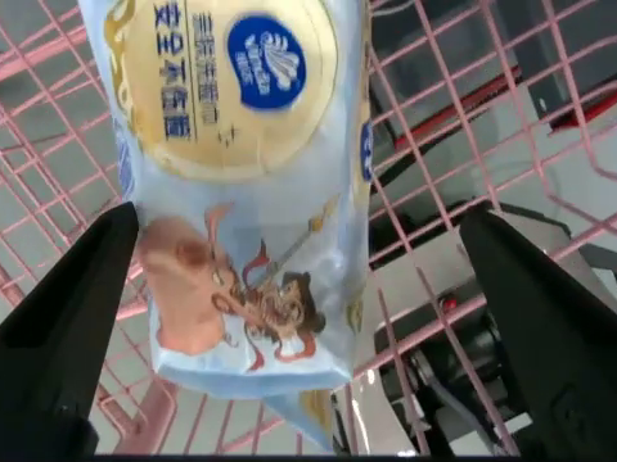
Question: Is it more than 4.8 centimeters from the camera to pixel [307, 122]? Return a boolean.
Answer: True

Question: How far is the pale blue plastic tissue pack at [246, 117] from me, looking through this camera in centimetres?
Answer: 10.3 centimeters.

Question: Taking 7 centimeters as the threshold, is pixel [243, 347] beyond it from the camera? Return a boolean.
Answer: True

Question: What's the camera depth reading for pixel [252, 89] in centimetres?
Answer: 10.2 centimeters.

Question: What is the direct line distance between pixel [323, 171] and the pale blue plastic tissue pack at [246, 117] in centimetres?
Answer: 2.4 centimeters.

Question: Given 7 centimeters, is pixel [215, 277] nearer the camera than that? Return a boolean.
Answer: False

